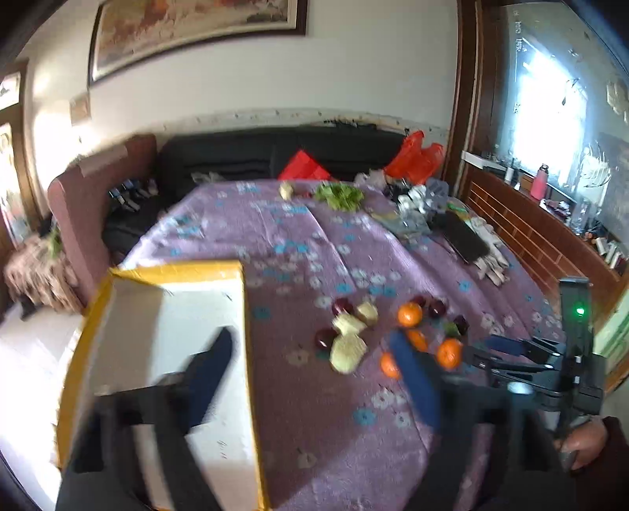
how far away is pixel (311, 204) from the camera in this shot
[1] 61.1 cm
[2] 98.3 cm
1
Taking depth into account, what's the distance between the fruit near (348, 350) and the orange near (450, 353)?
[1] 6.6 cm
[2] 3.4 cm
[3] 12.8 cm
3
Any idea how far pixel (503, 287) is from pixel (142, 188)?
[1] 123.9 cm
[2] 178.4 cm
2
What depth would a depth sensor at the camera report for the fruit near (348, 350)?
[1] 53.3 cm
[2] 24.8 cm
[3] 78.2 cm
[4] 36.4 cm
2
